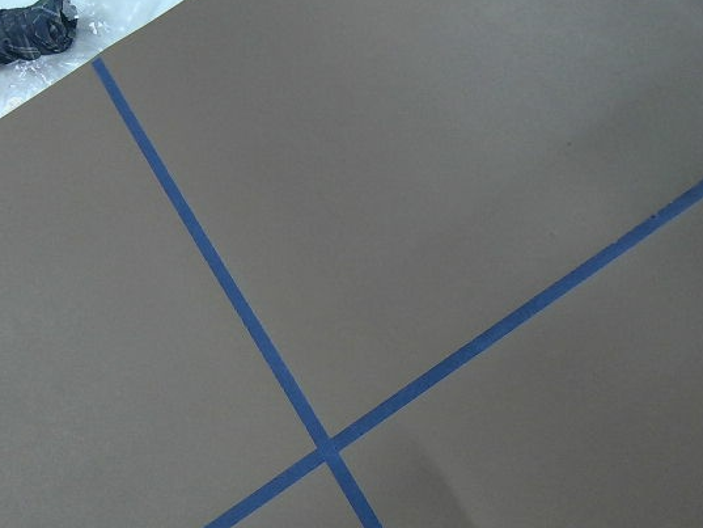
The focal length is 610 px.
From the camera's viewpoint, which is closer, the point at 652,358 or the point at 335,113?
the point at 652,358

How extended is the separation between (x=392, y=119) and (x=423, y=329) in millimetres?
168

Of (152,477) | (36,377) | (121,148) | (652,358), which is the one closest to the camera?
(652,358)

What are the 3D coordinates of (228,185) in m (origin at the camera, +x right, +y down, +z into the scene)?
(-0.095, -0.061, 0.479)

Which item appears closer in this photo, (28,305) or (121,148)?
(28,305)

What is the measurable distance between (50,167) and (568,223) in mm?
416

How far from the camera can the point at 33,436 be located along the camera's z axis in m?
0.44

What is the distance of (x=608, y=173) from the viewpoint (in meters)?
0.42

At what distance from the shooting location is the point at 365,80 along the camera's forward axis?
1.600 ft

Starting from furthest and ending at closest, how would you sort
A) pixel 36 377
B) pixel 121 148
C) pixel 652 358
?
pixel 121 148 → pixel 36 377 → pixel 652 358

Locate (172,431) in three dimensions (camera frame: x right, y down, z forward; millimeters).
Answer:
(-122, 115, 419)

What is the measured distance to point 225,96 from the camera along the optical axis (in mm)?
509

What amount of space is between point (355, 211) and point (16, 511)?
0.31m

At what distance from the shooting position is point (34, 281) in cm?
48.3

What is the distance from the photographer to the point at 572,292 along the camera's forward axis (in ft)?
1.31

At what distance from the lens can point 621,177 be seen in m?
0.42

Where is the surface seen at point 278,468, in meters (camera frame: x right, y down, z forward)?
(-0.048, 0.133, 0.396)

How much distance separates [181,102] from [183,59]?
0.04 metres

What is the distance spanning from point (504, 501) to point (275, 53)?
1.267 feet

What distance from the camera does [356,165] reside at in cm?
46.3

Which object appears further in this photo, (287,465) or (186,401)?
(186,401)

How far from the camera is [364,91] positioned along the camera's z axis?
0.48 metres

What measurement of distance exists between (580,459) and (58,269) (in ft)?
1.32
